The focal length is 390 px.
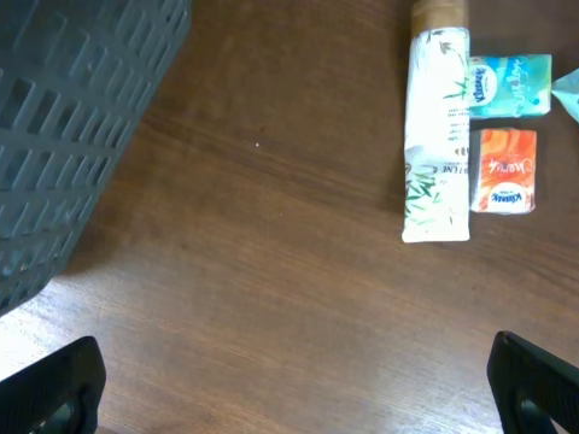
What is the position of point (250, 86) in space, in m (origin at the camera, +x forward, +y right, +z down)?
(0.376, -0.037, -0.125)

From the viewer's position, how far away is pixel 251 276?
0.39 m

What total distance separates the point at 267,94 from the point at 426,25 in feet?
0.50

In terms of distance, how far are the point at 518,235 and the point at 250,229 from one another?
261 millimetres

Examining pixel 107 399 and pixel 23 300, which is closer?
pixel 23 300

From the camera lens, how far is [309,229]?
15.03 inches

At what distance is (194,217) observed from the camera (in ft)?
1.26

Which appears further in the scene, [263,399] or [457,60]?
[263,399]

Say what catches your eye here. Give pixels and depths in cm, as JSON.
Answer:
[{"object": "dark grey basket", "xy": [21, 157], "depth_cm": 22.7}, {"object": "white tube", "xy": [436, 133], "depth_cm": 33.4}]

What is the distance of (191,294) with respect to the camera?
1.280ft

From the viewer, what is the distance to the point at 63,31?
0.669 ft

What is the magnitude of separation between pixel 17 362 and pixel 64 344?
53 millimetres

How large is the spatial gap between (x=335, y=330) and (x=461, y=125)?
22.3 cm

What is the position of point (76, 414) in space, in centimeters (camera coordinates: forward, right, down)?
(8.8, -4.8, 4.4)

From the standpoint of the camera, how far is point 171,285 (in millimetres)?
390

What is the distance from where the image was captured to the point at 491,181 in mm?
346

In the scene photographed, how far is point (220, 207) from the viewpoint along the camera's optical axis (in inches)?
15.12
